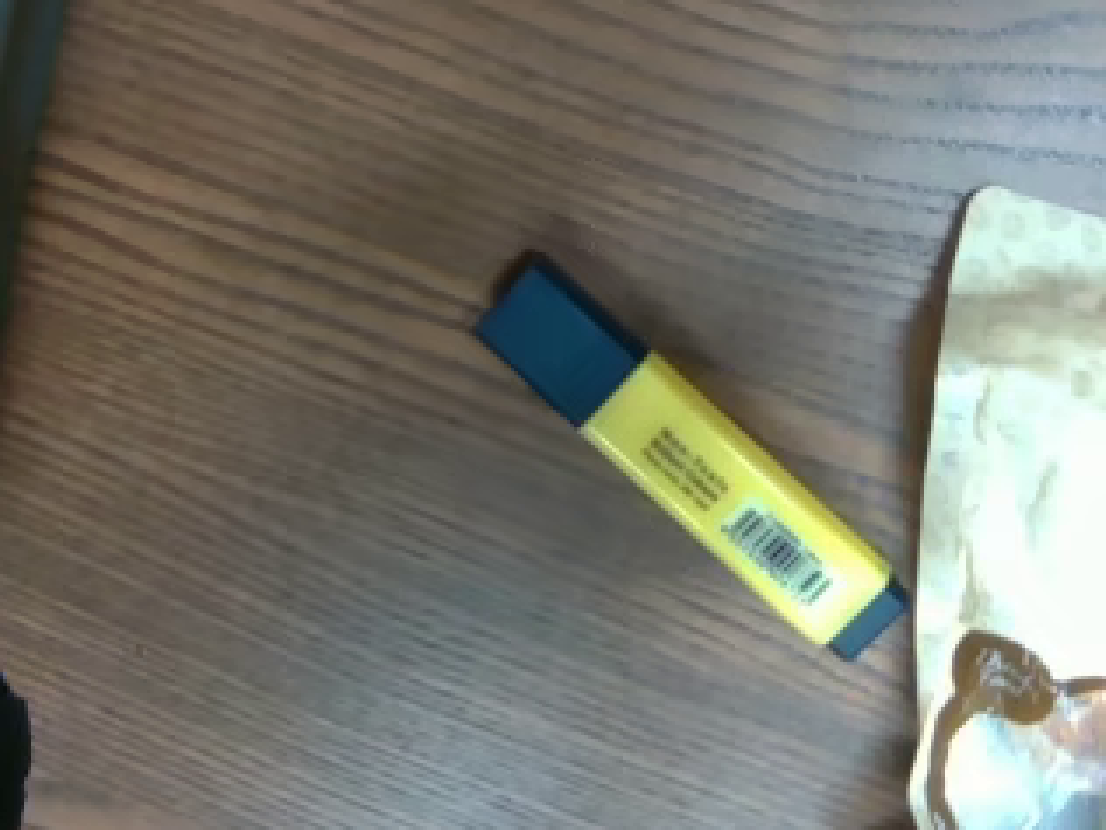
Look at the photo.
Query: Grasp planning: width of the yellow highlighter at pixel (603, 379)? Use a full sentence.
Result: A gripper closing on the yellow highlighter at pixel (603, 379) needs an opening of about 2.4 centimeters.
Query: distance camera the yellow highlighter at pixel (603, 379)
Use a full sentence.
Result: The yellow highlighter at pixel (603, 379) sits 25.1 centimeters from the camera.
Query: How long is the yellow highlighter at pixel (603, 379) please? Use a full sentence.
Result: The overall length of the yellow highlighter at pixel (603, 379) works out to 11.3 centimeters.
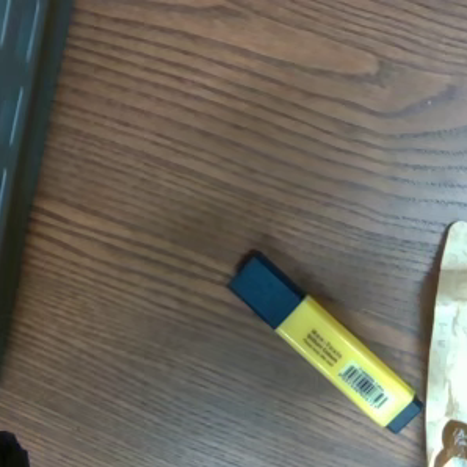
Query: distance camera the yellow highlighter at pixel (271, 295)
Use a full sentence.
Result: The yellow highlighter at pixel (271, 295) sits 25.1 centimeters from the camera.
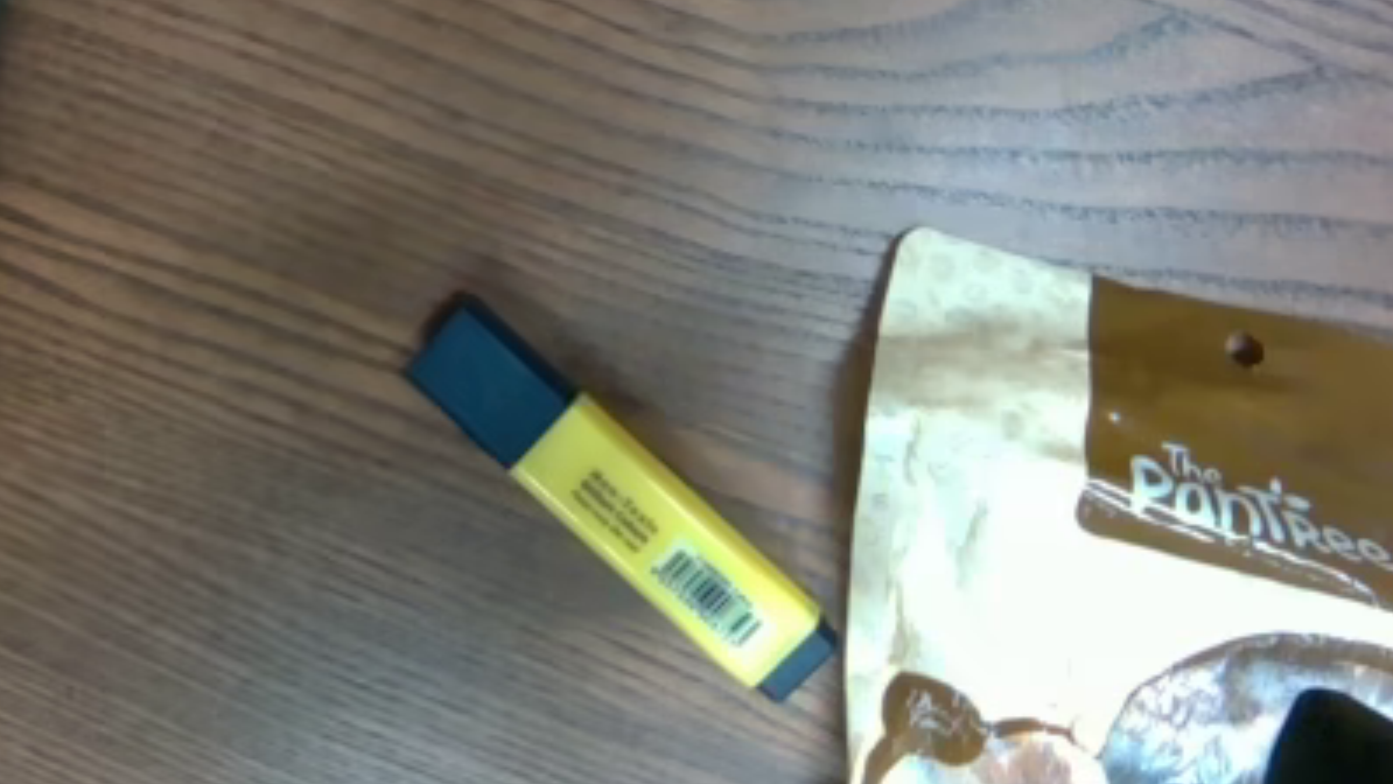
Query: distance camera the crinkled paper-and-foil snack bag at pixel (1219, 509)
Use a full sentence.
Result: The crinkled paper-and-foil snack bag at pixel (1219, 509) sits 22.4 centimeters from the camera.
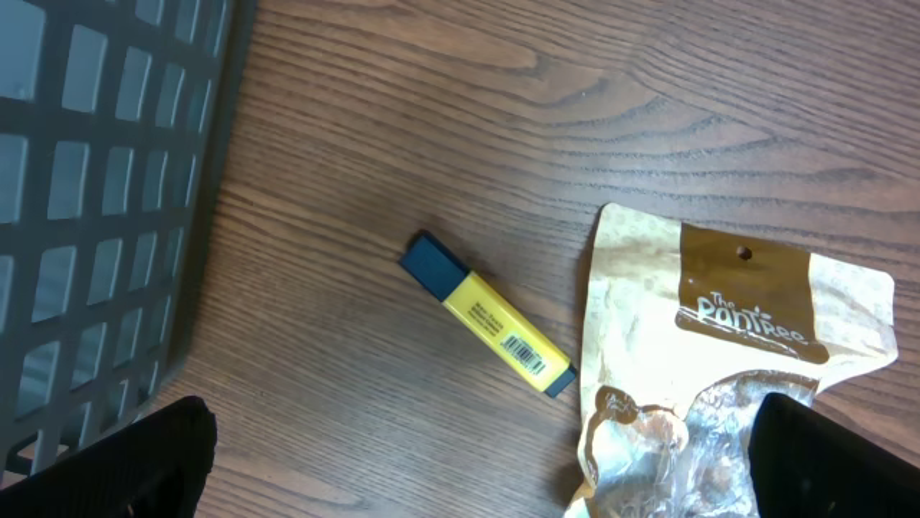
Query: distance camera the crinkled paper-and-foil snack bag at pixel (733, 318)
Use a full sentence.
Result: The crinkled paper-and-foil snack bag at pixel (733, 318) sits 22.4 centimeters from the camera.
